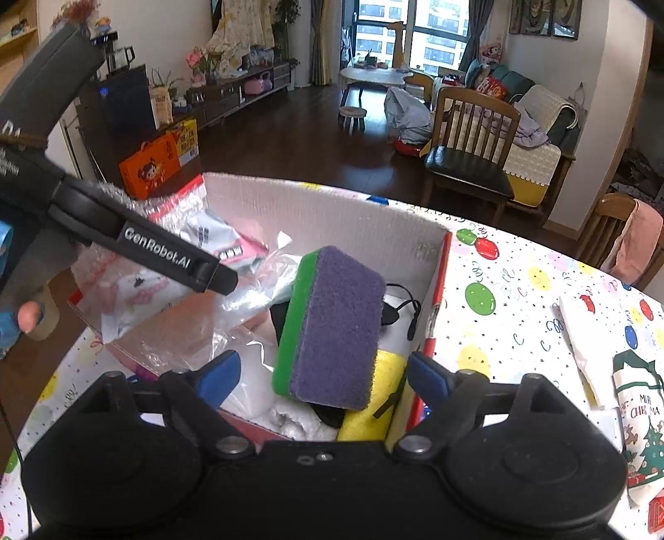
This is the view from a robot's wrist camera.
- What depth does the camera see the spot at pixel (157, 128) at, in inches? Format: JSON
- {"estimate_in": 72.8}
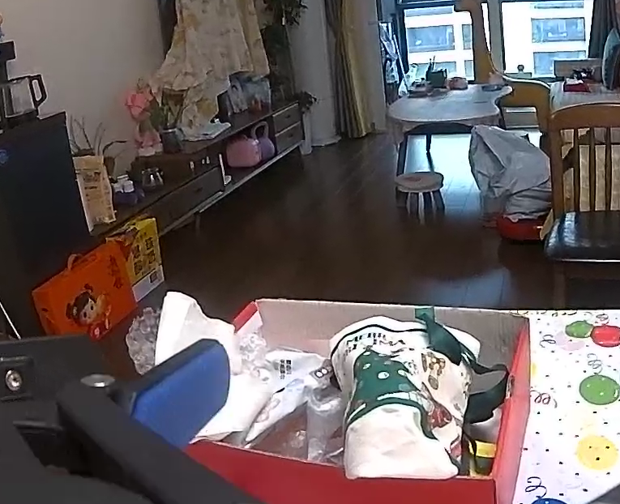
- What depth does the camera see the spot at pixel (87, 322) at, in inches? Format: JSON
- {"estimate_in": 92.0}
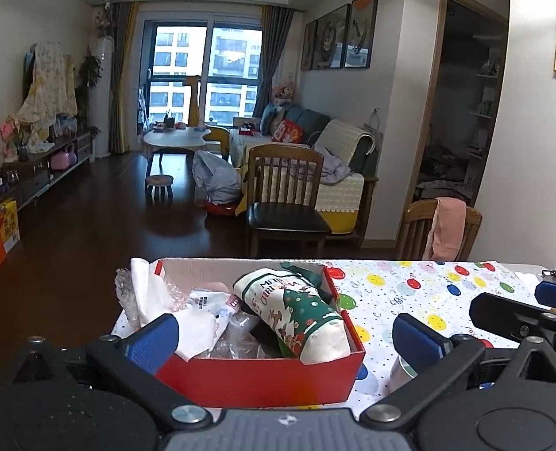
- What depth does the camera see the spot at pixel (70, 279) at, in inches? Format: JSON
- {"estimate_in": 67.5}
